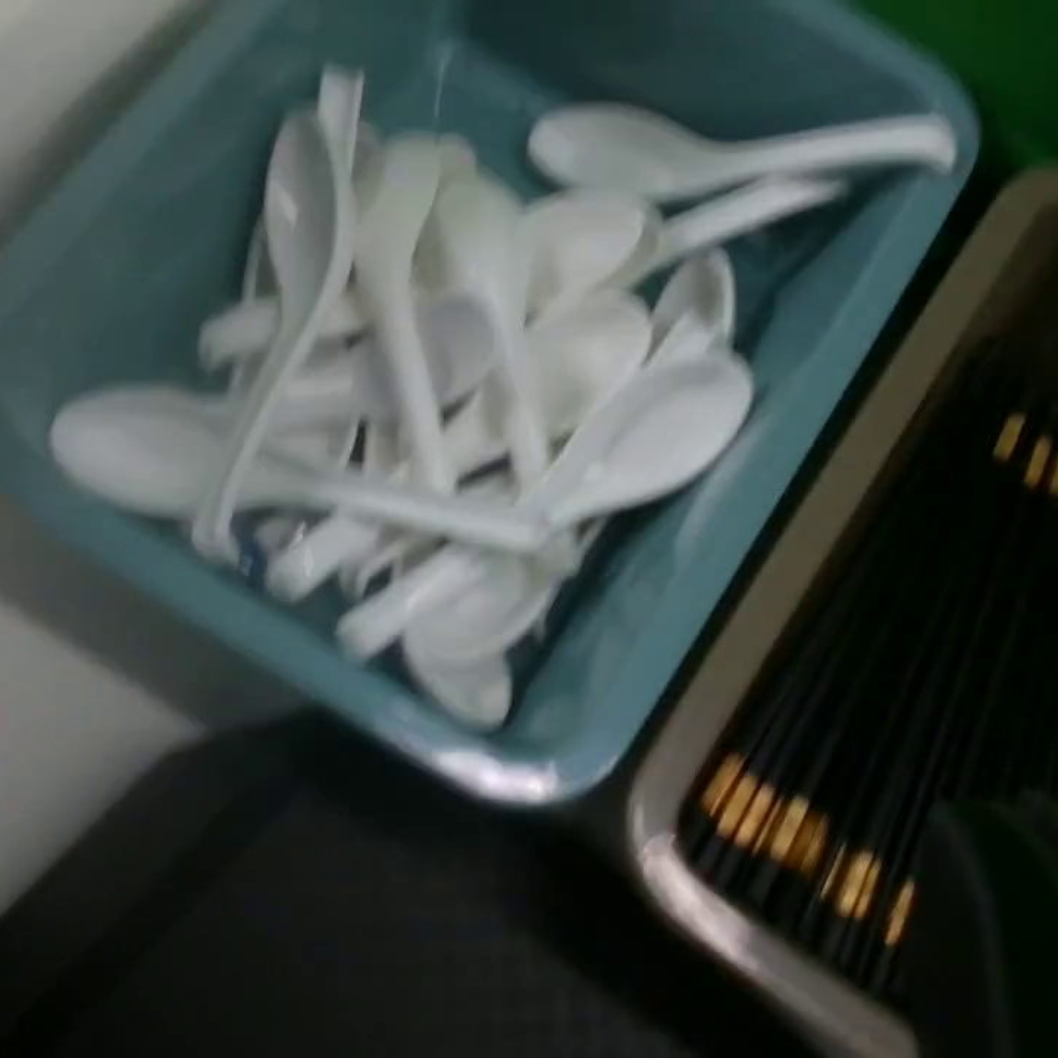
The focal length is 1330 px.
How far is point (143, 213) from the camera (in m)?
0.408
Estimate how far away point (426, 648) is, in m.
0.424
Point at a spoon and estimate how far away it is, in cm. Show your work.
Location: (603, 144)
Edges: (529, 148), (952, 163)
Size in the image = √((952 - 529)² + (163 - 148)²) = 423 px
Physical size ≈ 15.3 cm
Depth = focal length × physical size / size in the image = 1330 × 15.3 / 423 = 48.1 cm
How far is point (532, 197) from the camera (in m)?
0.506
